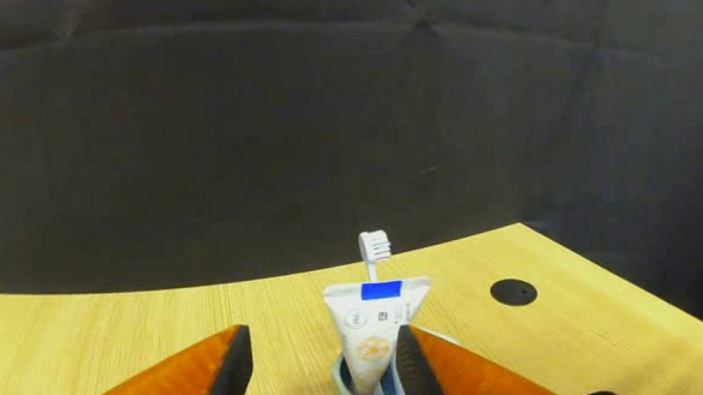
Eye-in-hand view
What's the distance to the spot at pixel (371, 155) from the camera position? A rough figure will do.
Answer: approx. 0.42 meters
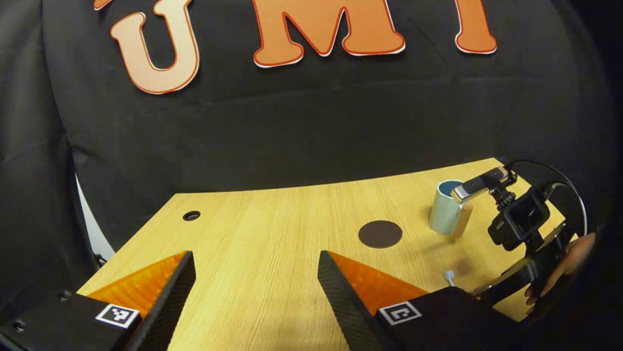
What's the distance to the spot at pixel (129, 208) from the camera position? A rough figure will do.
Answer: approx. 0.72 meters
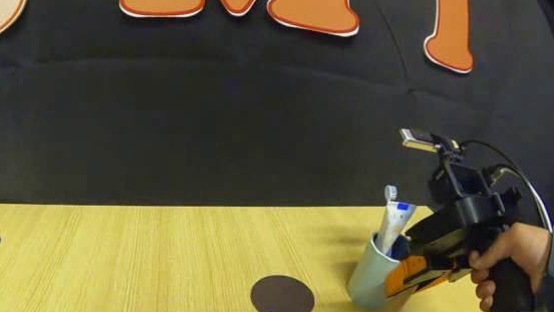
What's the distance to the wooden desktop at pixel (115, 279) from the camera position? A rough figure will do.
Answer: approx. 0.39 meters
